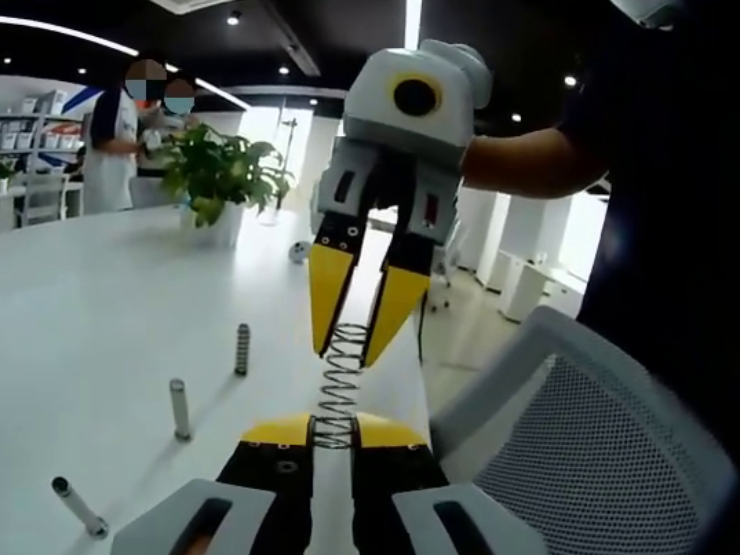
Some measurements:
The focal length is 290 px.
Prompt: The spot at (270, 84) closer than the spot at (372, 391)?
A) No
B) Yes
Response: A

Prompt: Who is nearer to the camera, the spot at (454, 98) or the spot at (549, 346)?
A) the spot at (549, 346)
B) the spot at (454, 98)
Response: B

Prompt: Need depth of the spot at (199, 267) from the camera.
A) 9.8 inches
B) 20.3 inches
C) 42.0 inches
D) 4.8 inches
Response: B

